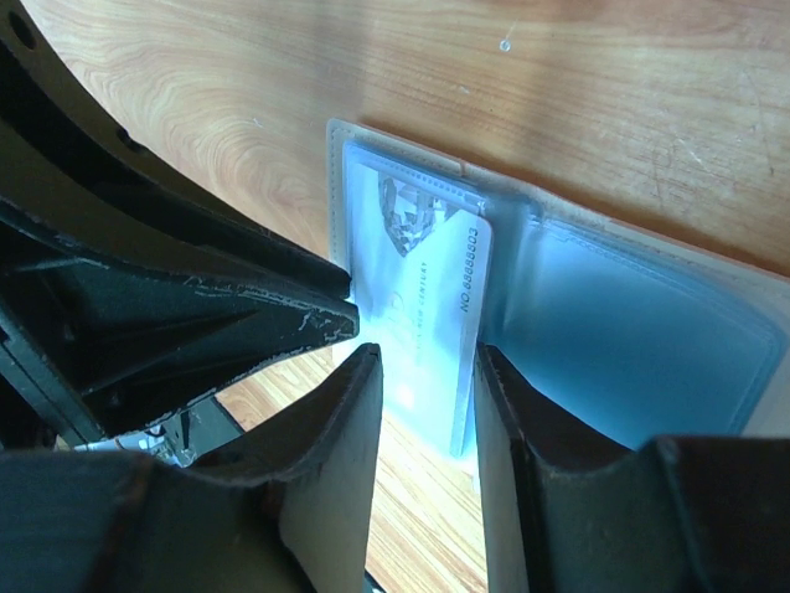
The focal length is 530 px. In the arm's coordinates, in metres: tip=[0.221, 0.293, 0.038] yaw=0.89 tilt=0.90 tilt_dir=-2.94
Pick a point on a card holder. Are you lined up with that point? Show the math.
Card holder: pixel (662, 338)
Spot straight below the gripper: (439, 341)
Gap right in the image ~ 0.061 m
Gap up in the image ~ 0.018 m
Image right, in the arm's axes = (cos(yaw), sin(yaw)) = (cos(0.89), sin(0.89)) = (0.629, 0.777)
Image up, in the arm's axes = (-sin(yaw), cos(yaw)) = (-0.777, 0.629)
Move = gap right * image right + gap up * image up = 0.061 * (0.629, 0.777) + 0.018 * (-0.777, 0.629) = (0.024, 0.059) m
Target = tip + move = (0.221, 0.293) + (0.024, 0.059) = (0.245, 0.352) m
Length of the move = sqrt(0.024**2 + 0.059**2) = 0.064 m
Lined up (within 0.02 m)? 0.064 >= 0.02, so no
